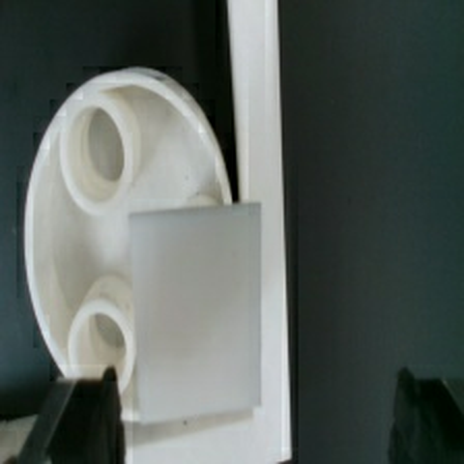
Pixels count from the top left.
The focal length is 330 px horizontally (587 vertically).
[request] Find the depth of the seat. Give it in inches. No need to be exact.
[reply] The seat sits about 6 inches away.
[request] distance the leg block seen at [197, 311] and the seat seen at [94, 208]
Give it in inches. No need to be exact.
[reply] About 3 inches.
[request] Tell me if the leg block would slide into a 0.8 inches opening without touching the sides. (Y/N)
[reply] N
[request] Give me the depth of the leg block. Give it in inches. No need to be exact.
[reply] 4 inches from the camera.
